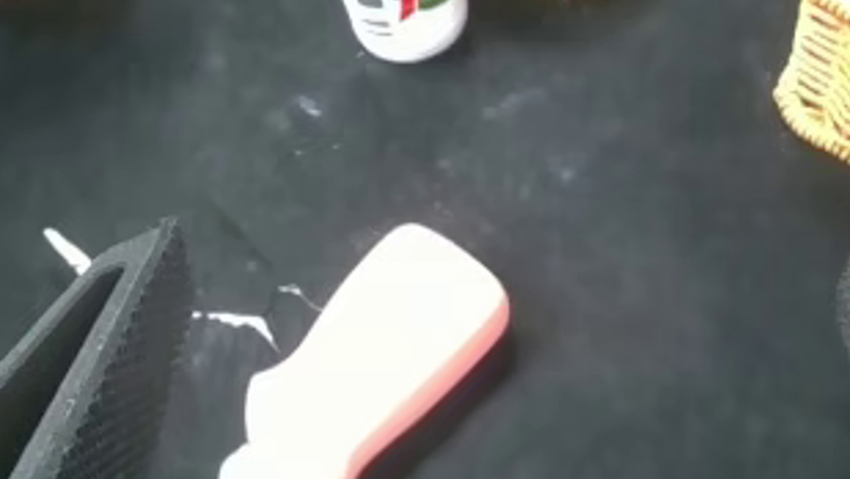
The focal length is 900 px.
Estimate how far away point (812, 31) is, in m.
0.300
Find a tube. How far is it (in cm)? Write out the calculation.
Position in the image: (372, 381)
Opposite edges: (305, 342), (398, 436)
Apparent size = √((398 - 305)² + (436 - 342)²) = 132 px
Real size ≈ 4.5 cm
Distance = focal length × real size / apparent size = 900 × 4.5 / 132 = 30.7 cm
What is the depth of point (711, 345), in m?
0.299
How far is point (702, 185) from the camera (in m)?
0.329
